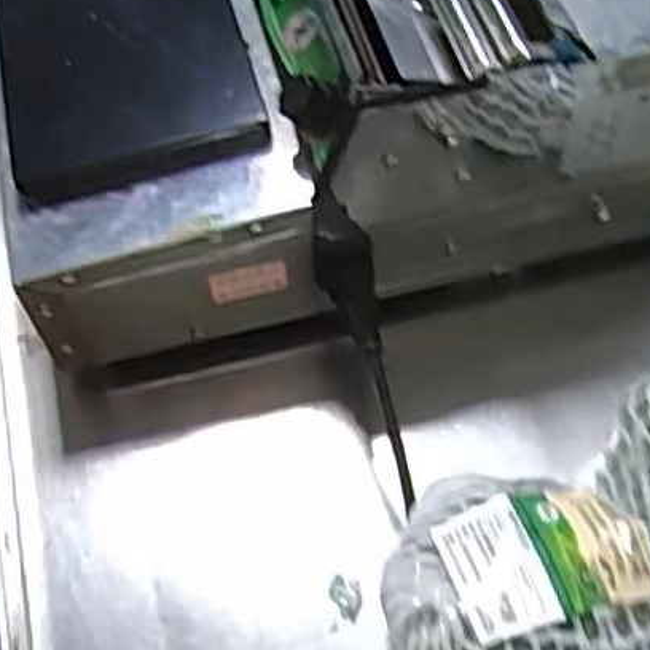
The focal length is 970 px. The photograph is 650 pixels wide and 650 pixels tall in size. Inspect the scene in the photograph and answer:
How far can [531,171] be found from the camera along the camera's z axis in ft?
1.57

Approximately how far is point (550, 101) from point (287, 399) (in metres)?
0.23

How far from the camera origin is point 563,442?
0.55m

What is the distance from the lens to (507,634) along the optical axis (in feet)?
1.17

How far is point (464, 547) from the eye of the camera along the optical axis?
15.25 inches

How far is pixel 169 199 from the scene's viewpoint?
0.47 meters

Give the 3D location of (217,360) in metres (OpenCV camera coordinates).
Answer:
(-0.057, 0.019, 0.536)

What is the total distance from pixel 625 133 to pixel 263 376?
23.6 cm

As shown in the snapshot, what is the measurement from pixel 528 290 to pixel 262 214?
7.42 inches

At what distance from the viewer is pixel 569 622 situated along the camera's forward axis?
361 millimetres

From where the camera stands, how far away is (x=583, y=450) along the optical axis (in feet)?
1.81

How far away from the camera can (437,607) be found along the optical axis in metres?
0.37

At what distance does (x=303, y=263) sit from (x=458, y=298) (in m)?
0.12

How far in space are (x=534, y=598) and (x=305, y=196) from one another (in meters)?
0.21

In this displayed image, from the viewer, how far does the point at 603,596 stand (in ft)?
1.20

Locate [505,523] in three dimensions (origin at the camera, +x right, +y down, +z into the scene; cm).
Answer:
(7.3, 8.0, 38.6)

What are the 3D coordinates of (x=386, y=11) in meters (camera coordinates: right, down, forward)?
(0.029, -0.143, 0.440)
